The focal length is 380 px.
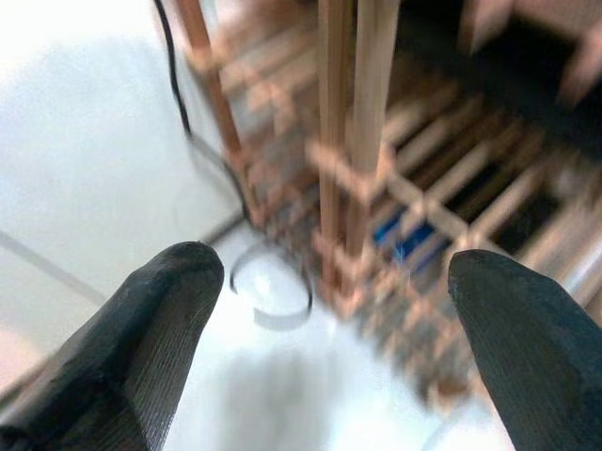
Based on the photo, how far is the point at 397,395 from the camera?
672 millimetres

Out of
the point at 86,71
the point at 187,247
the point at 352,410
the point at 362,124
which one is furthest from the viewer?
the point at 352,410

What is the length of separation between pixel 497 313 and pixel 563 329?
0.017 metres

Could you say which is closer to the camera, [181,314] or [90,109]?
[181,314]

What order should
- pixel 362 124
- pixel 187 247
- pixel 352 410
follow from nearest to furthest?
pixel 187 247 → pixel 362 124 → pixel 352 410

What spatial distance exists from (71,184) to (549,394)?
490 millimetres

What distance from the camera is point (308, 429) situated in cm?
66.3

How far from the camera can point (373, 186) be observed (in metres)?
0.315

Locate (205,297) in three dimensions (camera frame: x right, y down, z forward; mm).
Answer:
(-23, 17, 92)

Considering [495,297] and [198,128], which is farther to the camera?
[198,128]

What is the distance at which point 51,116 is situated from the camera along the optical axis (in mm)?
373

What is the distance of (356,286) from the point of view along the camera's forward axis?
53.9cm

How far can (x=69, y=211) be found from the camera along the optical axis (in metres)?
0.454

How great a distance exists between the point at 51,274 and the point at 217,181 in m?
0.263

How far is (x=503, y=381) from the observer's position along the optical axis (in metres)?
0.078

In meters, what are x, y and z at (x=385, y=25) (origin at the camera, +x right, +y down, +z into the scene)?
(0.042, -0.104, 0.191)

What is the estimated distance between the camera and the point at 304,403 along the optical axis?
2.239 ft

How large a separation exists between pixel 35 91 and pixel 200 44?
6.55 inches

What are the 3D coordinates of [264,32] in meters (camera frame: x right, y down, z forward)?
(-0.042, -0.220, 0.419)

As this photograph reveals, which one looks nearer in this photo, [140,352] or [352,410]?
[140,352]

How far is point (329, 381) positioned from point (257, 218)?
0.328m

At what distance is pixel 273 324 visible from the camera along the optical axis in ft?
2.439
